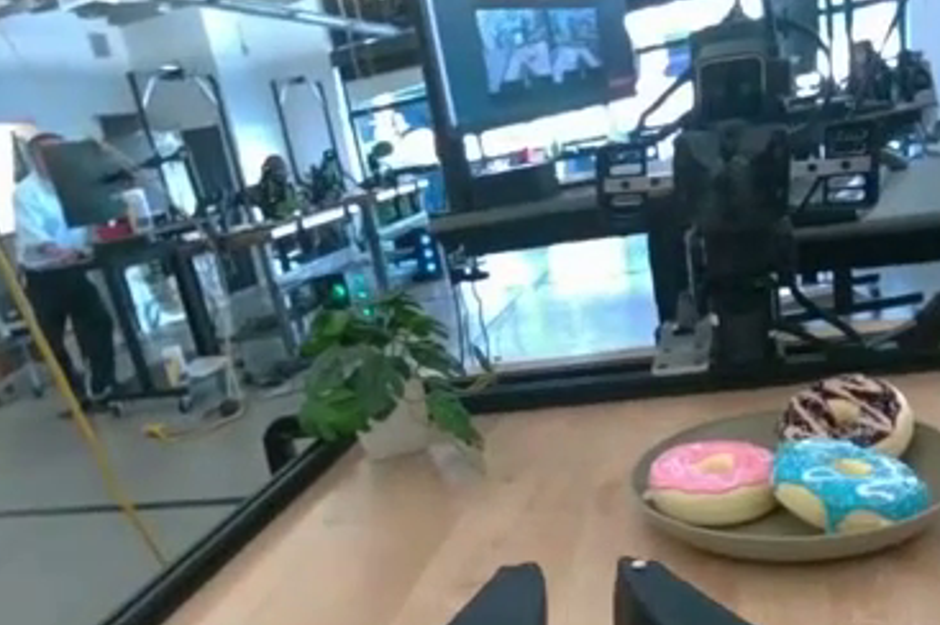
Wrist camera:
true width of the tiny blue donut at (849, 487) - 8 cm.
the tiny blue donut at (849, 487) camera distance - 45 cm.
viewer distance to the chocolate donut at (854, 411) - 54 cm.
